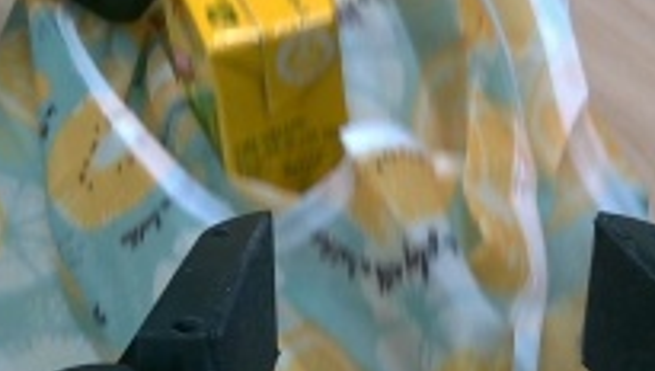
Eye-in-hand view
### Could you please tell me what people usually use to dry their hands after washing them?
A towel

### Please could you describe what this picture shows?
A blurry close-up shows a yellow carton in what looks like a teal and yellow patterned bag with white trim, with dark gripper jaws in the foreground.

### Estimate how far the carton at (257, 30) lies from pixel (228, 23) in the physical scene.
~0.6 cm

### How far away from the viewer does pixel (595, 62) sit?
~32.0 cm

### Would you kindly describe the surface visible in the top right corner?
It is a pale, light-brown surface that looks like wood.

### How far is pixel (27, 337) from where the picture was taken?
~20.3 cm

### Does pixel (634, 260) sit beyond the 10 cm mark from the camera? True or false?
false

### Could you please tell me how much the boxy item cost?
I'm sorry, but the photo doesn't show what it cost.

